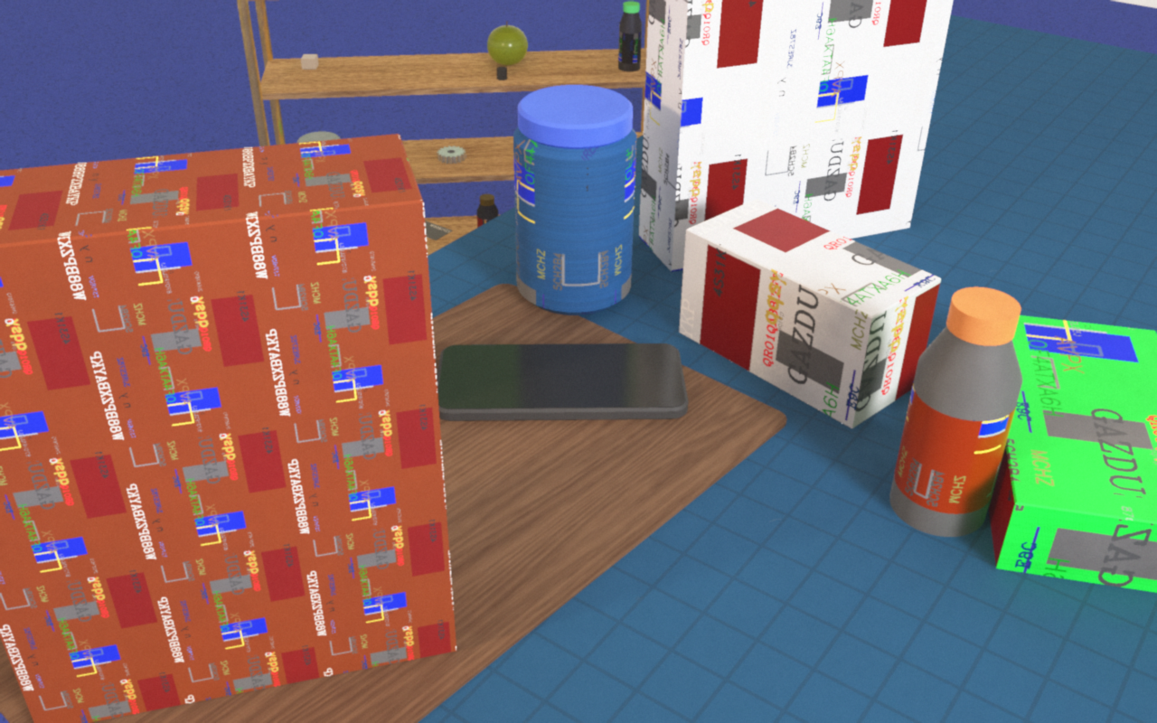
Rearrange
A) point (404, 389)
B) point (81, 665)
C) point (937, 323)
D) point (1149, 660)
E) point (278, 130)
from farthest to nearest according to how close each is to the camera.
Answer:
point (278, 130) > point (937, 323) > point (1149, 660) > point (81, 665) > point (404, 389)

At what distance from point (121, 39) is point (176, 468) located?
13.239 feet

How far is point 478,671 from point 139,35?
404.9cm

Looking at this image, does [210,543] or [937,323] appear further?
[937,323]

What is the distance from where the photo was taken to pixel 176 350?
377mm

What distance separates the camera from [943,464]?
0.54m

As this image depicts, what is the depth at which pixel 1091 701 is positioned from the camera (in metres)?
0.47

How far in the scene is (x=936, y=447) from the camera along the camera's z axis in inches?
20.98

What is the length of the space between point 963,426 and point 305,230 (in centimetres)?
31.6

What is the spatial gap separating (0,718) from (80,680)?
1315 millimetres

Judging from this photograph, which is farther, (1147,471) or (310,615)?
(1147,471)

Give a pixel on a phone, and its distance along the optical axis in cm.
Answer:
[560,382], 64.7 cm

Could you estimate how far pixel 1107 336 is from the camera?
63.5cm

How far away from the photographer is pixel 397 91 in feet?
6.78

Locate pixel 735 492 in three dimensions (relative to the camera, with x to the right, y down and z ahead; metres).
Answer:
(0.081, 0.068, 0.585)

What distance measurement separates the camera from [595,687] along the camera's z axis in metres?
0.48

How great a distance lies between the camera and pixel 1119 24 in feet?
13.84

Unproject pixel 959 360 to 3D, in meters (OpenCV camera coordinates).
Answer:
(0.173, -0.001, 0.512)
